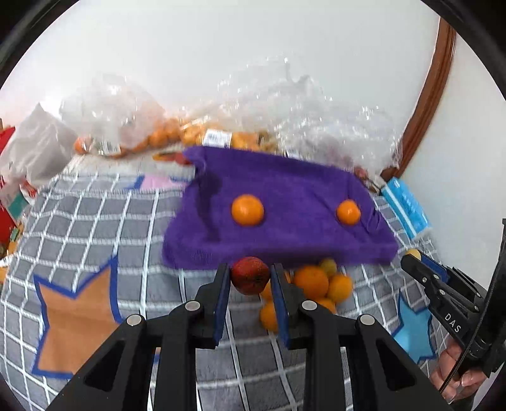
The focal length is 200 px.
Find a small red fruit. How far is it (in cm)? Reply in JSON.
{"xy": [250, 274], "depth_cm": 11.5}
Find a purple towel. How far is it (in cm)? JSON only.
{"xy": [284, 202], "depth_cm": 30.9}
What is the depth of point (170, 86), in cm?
33.8
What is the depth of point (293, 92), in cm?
36.2
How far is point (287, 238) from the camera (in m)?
0.26
